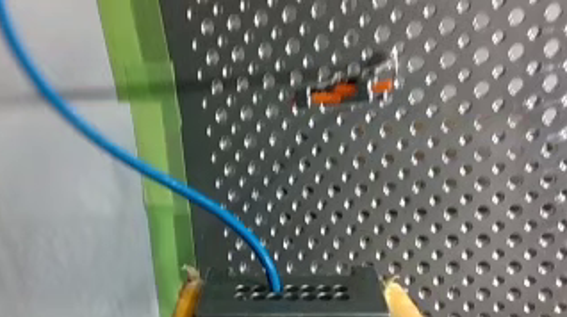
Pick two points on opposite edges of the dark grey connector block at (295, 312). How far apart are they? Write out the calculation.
Actual size ≈ 4.0 cm
Edges: (195, 312), (387, 312)
Apparent size = 387 - 195 = 192 px
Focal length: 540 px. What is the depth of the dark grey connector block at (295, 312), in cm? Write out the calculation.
Depth = focal length · actual size / apparent size = 540 · 4.0 / 192 = 11.2 cm
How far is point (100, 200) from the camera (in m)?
0.46
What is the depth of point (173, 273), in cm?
45.7
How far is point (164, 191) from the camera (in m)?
0.43
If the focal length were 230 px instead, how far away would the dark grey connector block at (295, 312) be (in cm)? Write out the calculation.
Depth = focal length · actual size / apparent size = 230 · 4.0 / 192 = 4.8 cm
